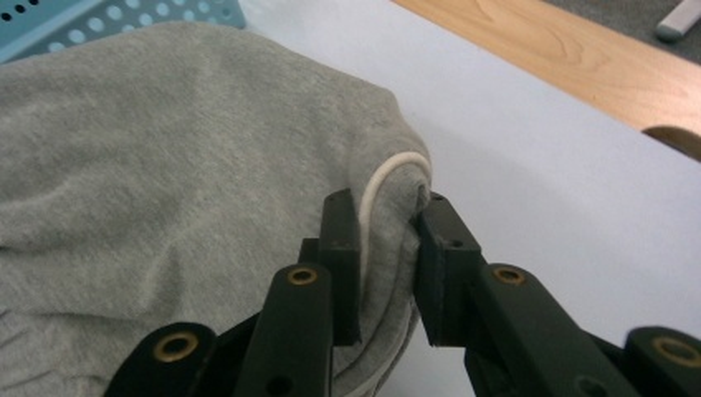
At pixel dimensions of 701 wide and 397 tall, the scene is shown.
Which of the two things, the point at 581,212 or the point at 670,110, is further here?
the point at 670,110

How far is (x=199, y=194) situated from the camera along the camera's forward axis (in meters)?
0.172

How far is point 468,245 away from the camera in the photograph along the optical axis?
0.247 feet

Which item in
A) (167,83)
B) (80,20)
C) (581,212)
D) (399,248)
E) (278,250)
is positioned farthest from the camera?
(80,20)

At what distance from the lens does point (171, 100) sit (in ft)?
0.603

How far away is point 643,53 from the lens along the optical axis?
27.9 cm

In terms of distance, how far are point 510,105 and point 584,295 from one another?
13.2cm

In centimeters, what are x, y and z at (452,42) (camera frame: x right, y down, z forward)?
(8.2, -12.4, 28.6)

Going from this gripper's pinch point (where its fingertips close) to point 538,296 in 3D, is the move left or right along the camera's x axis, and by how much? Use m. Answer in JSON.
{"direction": "right", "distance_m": 0.025}

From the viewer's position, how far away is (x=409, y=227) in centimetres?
9.0

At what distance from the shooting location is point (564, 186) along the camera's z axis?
0.714 ft

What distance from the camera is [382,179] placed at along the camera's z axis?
92 mm

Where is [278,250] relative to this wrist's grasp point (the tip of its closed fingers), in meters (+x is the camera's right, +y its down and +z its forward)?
(-0.039, 0.016, 0.042)

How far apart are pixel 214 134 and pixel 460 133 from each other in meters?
0.158

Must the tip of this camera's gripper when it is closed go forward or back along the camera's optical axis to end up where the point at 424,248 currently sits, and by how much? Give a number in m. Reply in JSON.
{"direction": "back", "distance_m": 0.027}

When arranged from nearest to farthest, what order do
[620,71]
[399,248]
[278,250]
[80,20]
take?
[399,248] → [278,250] → [80,20] → [620,71]

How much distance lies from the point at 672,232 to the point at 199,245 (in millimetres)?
248

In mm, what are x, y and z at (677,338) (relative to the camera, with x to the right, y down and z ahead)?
(52, 22, 56)

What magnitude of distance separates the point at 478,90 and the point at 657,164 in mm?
117

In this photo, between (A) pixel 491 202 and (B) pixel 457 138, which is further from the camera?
(B) pixel 457 138

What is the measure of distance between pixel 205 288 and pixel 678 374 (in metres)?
0.148

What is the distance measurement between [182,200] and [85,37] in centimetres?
17.0

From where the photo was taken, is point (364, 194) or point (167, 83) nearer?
point (364, 194)

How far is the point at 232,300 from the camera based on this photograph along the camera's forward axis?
0.479 feet

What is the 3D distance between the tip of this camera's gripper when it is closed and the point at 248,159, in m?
0.090

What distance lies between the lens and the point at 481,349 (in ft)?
0.226

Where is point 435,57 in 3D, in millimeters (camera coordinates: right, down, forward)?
(67, -111, 282)
